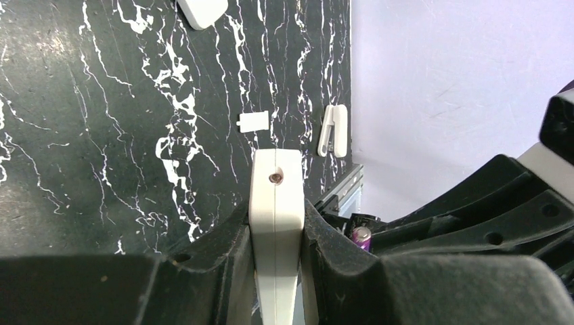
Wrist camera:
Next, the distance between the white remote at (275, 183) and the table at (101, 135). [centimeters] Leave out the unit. 18.9
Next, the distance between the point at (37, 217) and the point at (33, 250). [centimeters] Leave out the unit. 2.4
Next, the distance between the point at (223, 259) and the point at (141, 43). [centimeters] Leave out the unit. 24.7
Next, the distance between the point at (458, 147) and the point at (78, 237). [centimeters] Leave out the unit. 73.7
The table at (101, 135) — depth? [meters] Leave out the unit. 0.232
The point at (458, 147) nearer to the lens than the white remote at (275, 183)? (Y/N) N
